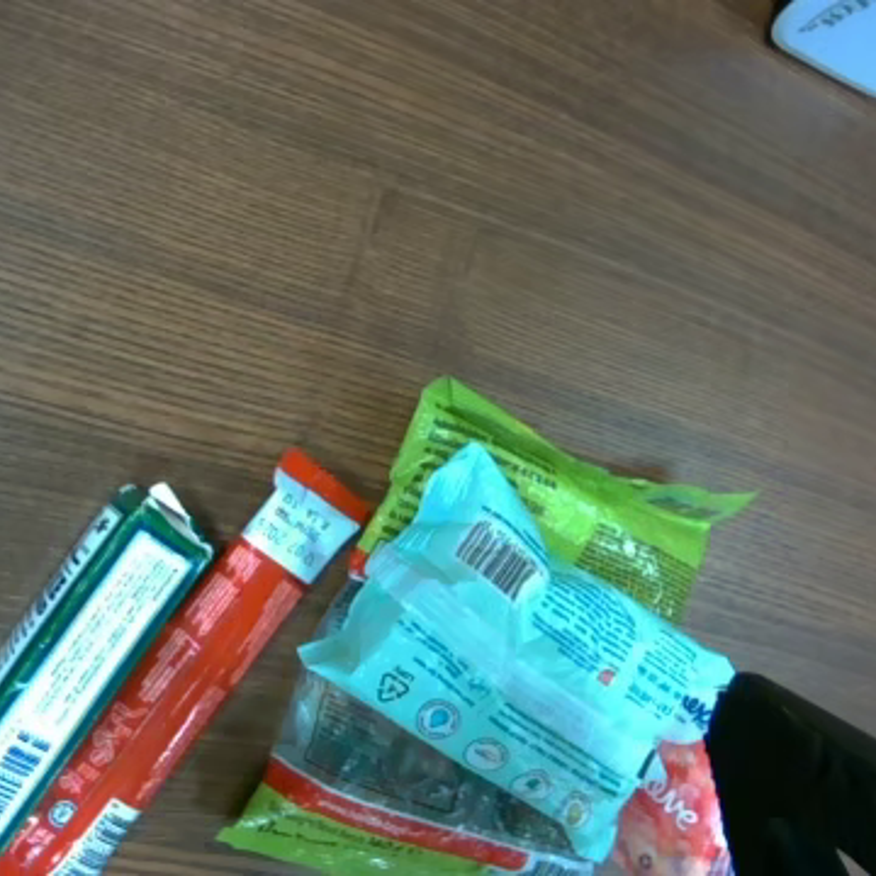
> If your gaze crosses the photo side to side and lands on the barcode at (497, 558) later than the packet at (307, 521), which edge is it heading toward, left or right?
right
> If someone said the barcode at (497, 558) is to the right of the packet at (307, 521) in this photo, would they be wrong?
no
